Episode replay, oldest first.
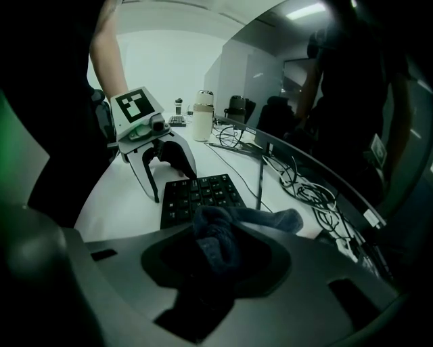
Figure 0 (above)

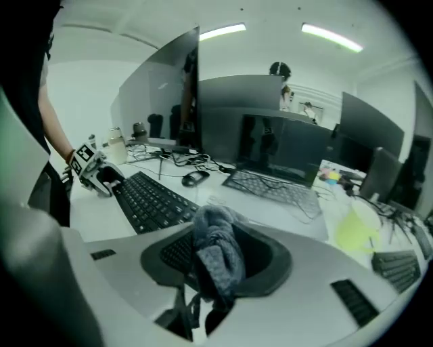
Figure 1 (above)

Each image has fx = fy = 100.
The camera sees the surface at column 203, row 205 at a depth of 24.3 cm.
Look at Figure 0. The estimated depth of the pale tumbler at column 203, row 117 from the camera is 38.3 cm.
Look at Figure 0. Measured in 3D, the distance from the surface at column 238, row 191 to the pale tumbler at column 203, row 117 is 32.6 cm.
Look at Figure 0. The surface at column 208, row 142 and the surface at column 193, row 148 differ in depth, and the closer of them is the surface at column 193, row 148.
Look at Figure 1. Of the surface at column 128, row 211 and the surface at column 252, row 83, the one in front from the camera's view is the surface at column 128, row 211.
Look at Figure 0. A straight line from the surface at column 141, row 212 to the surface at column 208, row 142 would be 36.6 cm long.
